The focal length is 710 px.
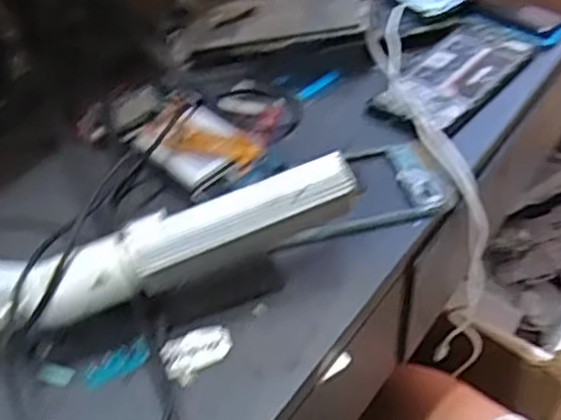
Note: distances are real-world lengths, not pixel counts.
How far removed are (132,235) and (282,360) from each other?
0.115m

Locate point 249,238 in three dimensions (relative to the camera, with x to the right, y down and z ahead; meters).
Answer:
(-0.018, 0.017, 0.414)

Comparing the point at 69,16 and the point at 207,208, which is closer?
the point at 207,208

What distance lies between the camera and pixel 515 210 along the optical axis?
1137 mm

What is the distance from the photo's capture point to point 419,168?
516 millimetres

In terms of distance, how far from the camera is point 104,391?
41.1 centimetres

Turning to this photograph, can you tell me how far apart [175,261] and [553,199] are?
881 mm

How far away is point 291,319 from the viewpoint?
0.444 meters

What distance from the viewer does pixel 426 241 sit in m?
0.494

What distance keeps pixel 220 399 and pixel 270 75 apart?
0.999 ft

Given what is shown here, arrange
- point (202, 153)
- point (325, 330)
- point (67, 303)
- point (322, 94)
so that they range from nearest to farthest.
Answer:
point (67, 303) < point (325, 330) < point (202, 153) < point (322, 94)

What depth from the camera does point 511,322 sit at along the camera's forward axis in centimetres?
109.0

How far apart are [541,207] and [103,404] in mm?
900

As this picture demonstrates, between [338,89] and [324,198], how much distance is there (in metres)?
0.213

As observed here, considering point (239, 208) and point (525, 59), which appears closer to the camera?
point (239, 208)

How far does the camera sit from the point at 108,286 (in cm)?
39.8

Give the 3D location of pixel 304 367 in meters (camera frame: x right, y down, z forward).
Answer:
(0.014, 0.093, 0.421)

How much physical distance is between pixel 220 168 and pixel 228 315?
122 mm

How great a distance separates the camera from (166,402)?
402 millimetres

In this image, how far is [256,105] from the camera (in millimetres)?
583

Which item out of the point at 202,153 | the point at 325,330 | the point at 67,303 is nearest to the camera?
the point at 67,303

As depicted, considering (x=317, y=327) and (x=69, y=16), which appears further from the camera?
(x=69, y=16)

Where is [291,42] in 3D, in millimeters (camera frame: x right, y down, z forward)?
(9, -142, 593)
